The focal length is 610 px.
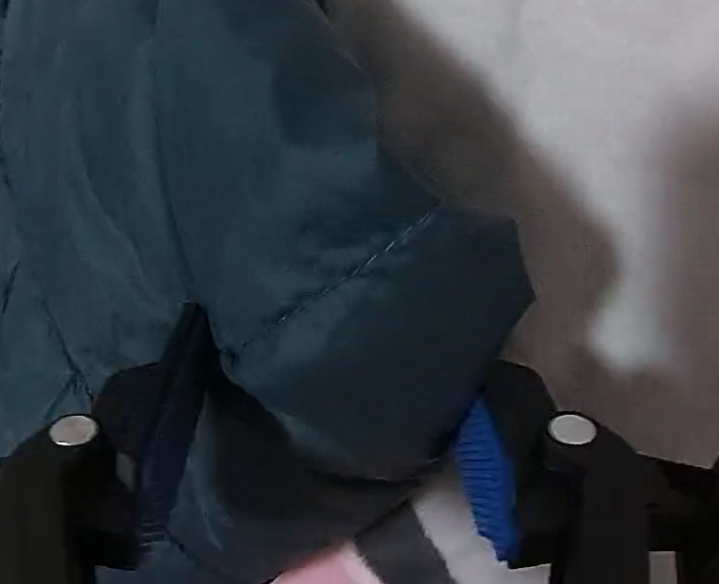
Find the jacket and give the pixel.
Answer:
(151, 134)

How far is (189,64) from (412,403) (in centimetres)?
8.5

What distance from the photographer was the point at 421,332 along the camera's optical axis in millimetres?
105

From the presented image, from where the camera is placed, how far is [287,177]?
0.109 m

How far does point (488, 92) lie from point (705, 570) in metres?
0.129

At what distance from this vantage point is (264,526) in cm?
13.1

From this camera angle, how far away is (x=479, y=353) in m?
0.110

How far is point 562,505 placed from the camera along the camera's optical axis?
0.077 metres

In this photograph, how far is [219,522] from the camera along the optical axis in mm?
129

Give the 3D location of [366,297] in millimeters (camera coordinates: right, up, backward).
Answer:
(1, -1, -102)

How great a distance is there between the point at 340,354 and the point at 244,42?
0.066 metres

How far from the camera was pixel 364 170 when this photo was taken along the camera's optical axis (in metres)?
0.105

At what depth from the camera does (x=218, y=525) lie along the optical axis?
129 mm

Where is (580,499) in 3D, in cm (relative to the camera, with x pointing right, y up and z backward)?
(2.9, -2.8, -7.4)
